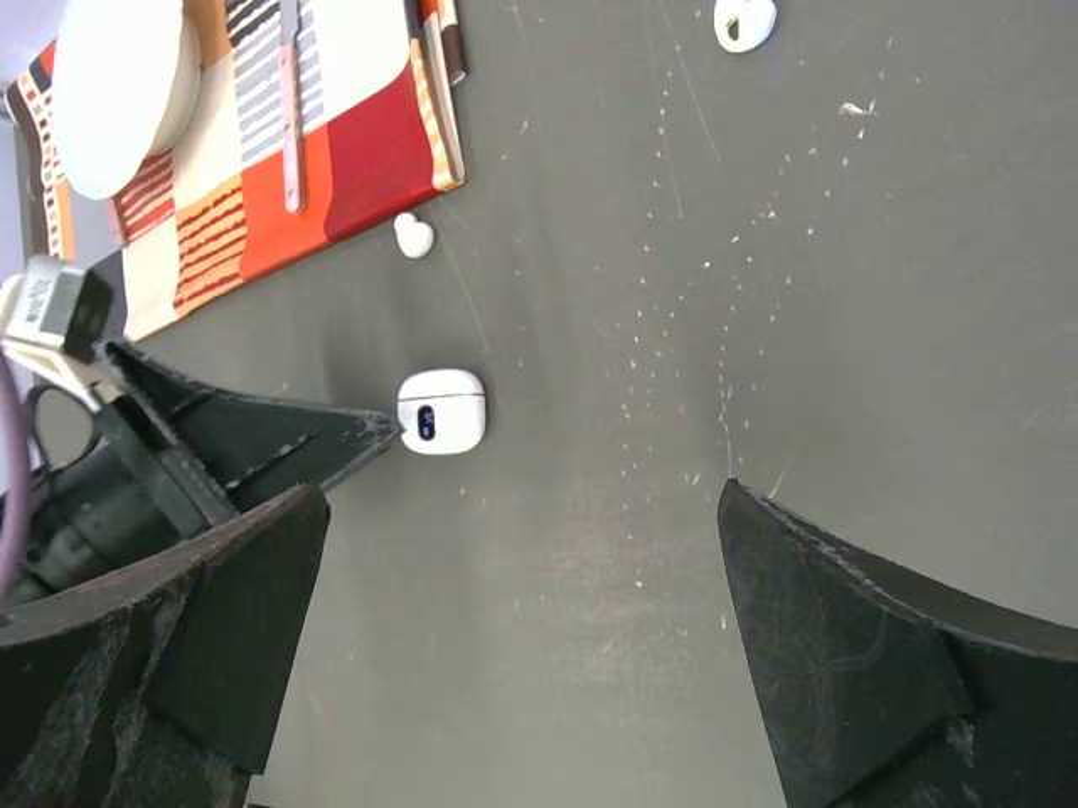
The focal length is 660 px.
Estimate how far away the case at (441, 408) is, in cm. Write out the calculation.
True size: about 4.5 cm
Opposite edges: (441, 369), (441, 455)
Apparent size = 455 - 369 = 86 px
Distance from the camera = focal length * true size / apparent size = 660 * 4.5 / 86 = 34.5 cm
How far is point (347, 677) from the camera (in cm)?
41.4
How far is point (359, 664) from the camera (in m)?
0.408
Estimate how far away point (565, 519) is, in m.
0.329
